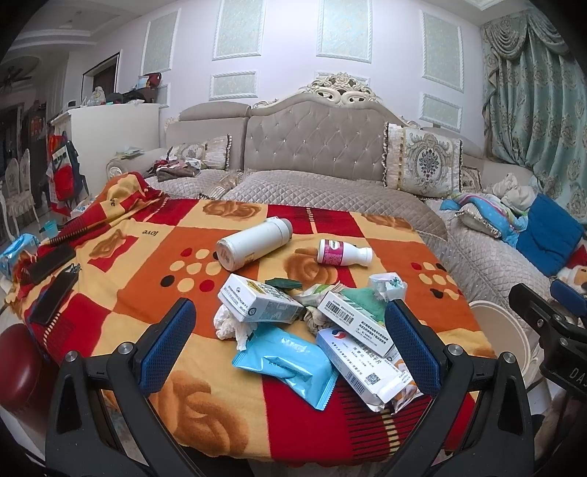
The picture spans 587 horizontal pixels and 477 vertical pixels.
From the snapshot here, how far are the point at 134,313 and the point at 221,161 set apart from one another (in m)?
1.639

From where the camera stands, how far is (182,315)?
93mm

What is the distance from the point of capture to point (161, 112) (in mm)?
1849

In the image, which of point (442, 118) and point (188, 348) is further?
point (442, 118)

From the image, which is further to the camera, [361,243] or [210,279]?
[361,243]

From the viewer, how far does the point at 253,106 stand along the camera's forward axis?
5.719 ft

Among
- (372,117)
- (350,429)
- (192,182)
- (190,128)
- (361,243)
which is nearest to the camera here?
(350,429)

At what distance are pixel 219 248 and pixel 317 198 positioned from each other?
91.7cm

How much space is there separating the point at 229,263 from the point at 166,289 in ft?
0.426

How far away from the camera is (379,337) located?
0.730 ft

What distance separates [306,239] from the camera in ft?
1.803

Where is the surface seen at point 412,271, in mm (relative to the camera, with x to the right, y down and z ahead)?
(272, 70, 448)

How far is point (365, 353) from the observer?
22.5 centimetres

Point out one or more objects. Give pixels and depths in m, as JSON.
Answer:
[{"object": "small pink-labelled bottle", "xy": [341, 253], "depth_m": 0.434}, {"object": "white flask", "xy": [253, 244], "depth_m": 0.424}, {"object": "blue wipes packet", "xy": [286, 361], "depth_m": 0.230}, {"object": "tabletop", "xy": [121, 294], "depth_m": 0.322}, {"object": "white carton", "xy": [259, 303], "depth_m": 0.232}]

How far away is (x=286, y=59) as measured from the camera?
5.054ft

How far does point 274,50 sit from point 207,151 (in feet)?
3.702

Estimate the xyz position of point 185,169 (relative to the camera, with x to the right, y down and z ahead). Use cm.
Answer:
(-71.8, -48.3, 138.2)

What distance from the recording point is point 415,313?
33.6cm
